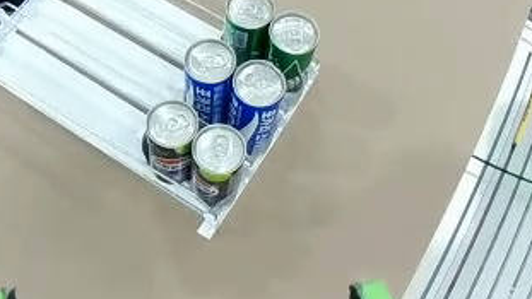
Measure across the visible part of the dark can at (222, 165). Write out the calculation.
Physical size ~ 4.2 cm
Opposite edges: (195, 165), (240, 165)
Apparent size = 240 - 195 = 45 px
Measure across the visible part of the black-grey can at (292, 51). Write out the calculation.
Physical size ~ 4.4 cm
Opposite edges: (271, 50), (313, 53)
Apparent size = sqrt((313 - 271)**2 + (53 - 50)**2) = 42 px
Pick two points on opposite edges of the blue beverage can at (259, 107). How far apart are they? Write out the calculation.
Physical size ~ 4.5 cm
Opposite edges: (232, 104), (277, 110)
Apparent size = sqrt((277 - 232)**2 + (110 - 104)**2) = 45 px
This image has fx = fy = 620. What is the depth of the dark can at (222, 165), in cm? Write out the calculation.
Distance = focal length * physical size / apparent size = 620 * 4.2 / 45 = 57.9 cm
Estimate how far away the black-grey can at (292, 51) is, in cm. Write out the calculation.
Distance = focal length * physical size / apparent size = 620 * 4.4 / 42 = 65.0 cm
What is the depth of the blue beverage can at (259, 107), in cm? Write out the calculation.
Distance = focal length * physical size / apparent size = 620 * 4.5 / 45 = 62.0 cm
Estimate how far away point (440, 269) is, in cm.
78.0
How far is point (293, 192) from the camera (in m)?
0.69
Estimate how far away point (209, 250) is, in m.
0.66
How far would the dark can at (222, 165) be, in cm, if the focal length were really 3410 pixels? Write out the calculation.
Distance = focal length * physical size / apparent size = 3410 * 4.2 / 45 = 318.3 cm
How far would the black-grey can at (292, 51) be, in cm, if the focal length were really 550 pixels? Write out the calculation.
Distance = focal length * physical size / apparent size = 550 * 4.4 / 42 = 57.6 cm
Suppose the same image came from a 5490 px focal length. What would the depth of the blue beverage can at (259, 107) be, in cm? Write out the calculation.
Distance = focal length * physical size / apparent size = 5490 * 4.5 / 45 = 549.0 cm
